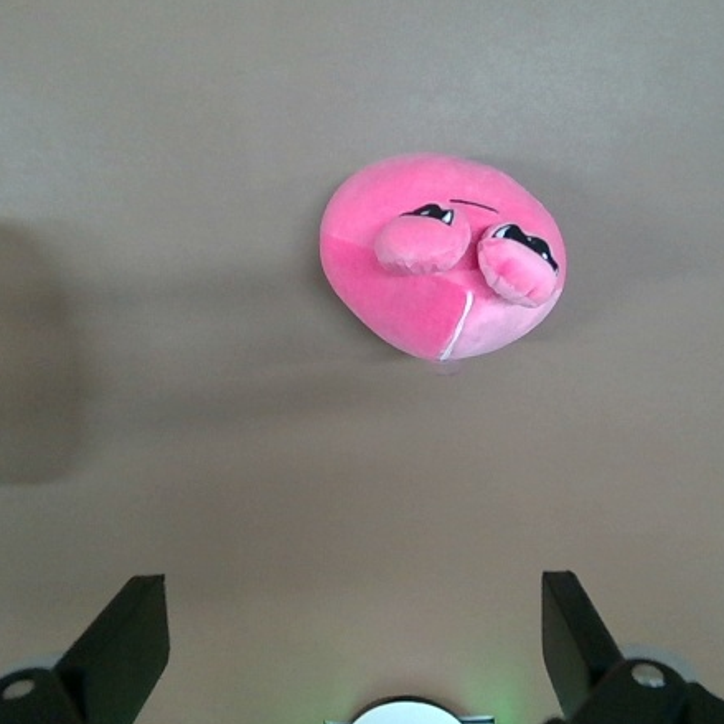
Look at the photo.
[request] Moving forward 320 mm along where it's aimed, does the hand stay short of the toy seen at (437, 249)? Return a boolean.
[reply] False
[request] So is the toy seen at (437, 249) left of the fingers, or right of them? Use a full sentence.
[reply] To reach the toy seen at (437, 249), the hand has to go right.
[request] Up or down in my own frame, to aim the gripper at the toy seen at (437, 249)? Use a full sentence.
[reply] To aim directly at the toy seen at (437, 249), the end effector must shift, in its own frame, up.
